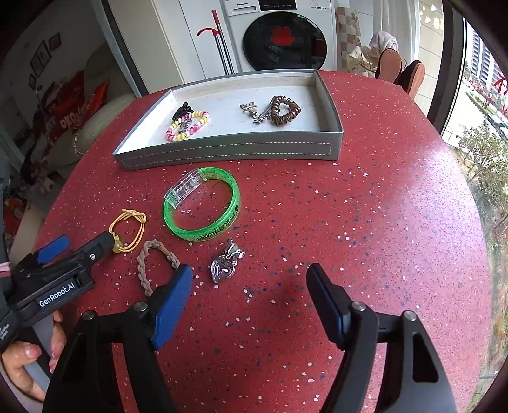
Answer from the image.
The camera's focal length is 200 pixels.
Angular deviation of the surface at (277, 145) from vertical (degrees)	2
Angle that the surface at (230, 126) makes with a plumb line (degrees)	90
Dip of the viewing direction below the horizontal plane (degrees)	55
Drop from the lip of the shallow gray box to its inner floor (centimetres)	3
